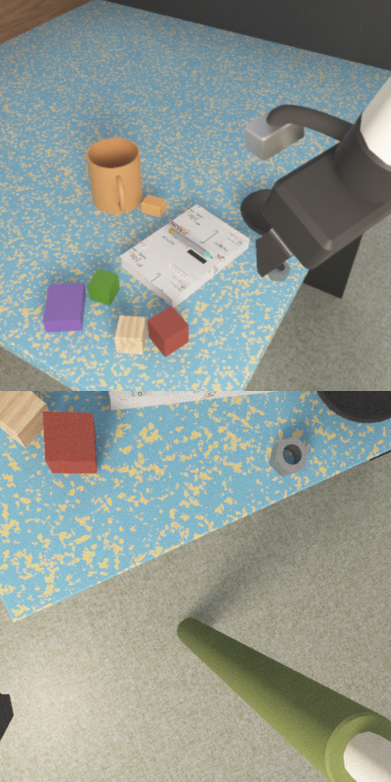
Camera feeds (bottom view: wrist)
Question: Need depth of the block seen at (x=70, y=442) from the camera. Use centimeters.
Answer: 32.8 cm

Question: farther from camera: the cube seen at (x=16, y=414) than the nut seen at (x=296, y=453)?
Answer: no

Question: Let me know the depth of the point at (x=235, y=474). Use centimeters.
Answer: 40.0 cm

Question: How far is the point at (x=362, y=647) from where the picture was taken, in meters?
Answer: 1.477 m

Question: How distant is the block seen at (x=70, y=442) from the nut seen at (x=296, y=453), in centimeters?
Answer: 22.0 cm

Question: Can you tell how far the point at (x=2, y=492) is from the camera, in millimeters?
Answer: 356 mm

